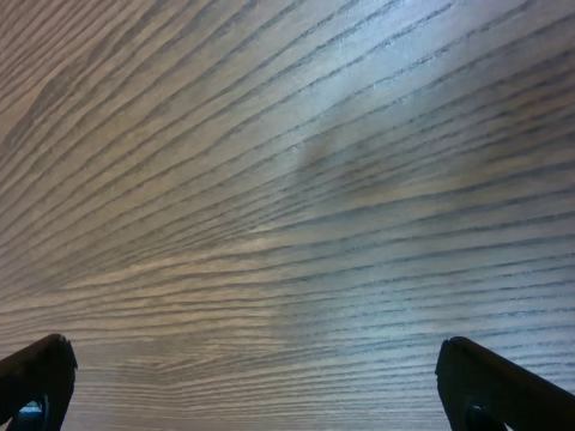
- additional distance the spot at (207,61) beyond the spot at (472,406): 3.5 inches
- the spot at (388,277) depth estimate: 7.2 inches
- the spot at (103,199) vs the spot at (470,388) farther: The spot at (103,199)
- farther from lens, the spot at (234,267) or the spot at (291,71): The spot at (234,267)
